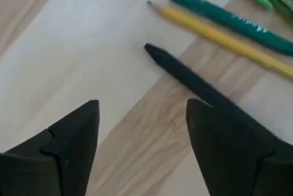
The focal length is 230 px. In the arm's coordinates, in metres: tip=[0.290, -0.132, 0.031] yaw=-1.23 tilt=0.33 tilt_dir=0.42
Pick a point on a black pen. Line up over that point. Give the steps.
Black pen: pixel (193, 82)
Going straight down, the gripper lands at: (140, 98)
Gap right in the image ≈ 0.032 m
Gap up in the image ≈ 0.011 m
Image right, in the arm's axes = (cos(yaw), sin(yaw)) = (cos(-1.23), sin(-1.23)) = (0.334, -0.942)
Image up, in the arm's axes = (-sin(yaw), cos(yaw)) = (0.942, 0.334)
Move = gap right × image right + gap up × image up = 0.032 × (0.334, -0.942) + 0.011 × (0.942, 0.334) = (0.021, -0.026) m
Goal = tip + move = (0.290, -0.132) + (0.021, -0.026) = (0.311, -0.158) m
Length of the move = √(0.021² + (-0.026)²) = 0.033 m
Already lined up (within 0.02 m)? 0.033 ≥ 0.02, so no
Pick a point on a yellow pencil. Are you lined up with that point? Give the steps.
Yellow pencil: pixel (244, 50)
Going straight down, the gripper lands at: (140, 98)
Gap right in the image ≈ 0.063 m
Gap up in the image ≈ 0.031 m
Image right, in the arm's axes = (cos(yaw), sin(yaw)) = (cos(-1.23), sin(-1.23)) = (0.334, -0.942)
Image up, in the arm's axes = (-sin(yaw), cos(yaw)) = (0.942, 0.334)
Move = gap right × image right + gap up × image up = 0.063 × (0.334, -0.942) + 0.031 × (0.942, 0.334) = (0.050, -0.049) m
Goal = tip + move = (0.290, -0.132) + (0.050, -0.049) = (0.340, -0.181) m
Length of the move = √(0.050² + (-0.049)²) = 0.070 m
Lined up (within 0.02 m)? 0.070 ≥ 0.02, so no
